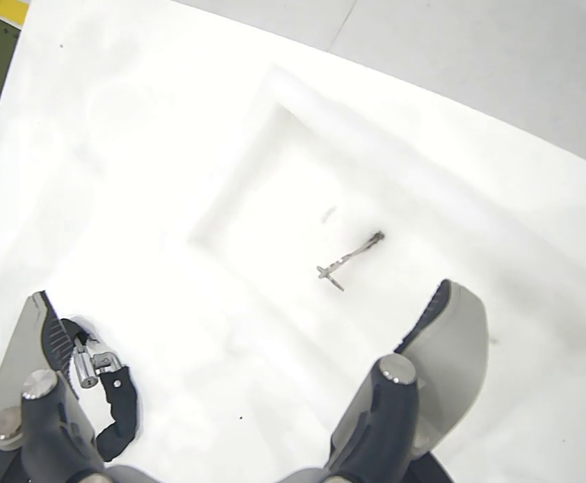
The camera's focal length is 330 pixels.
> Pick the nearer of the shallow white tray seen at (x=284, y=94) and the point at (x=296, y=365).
shallow white tray seen at (x=284, y=94)
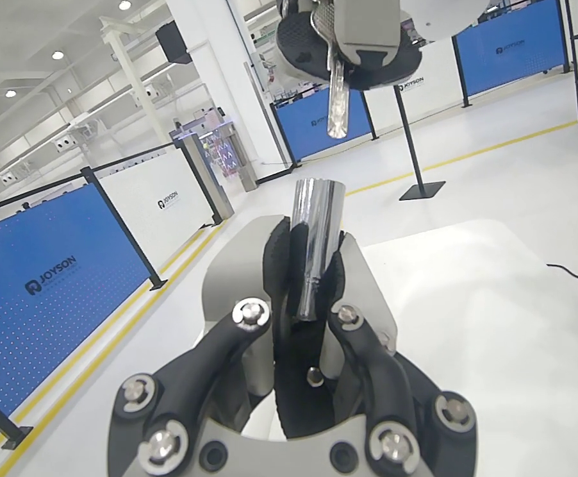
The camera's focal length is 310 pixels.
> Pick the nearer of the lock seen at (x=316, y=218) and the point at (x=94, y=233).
lock seen at (x=316, y=218)
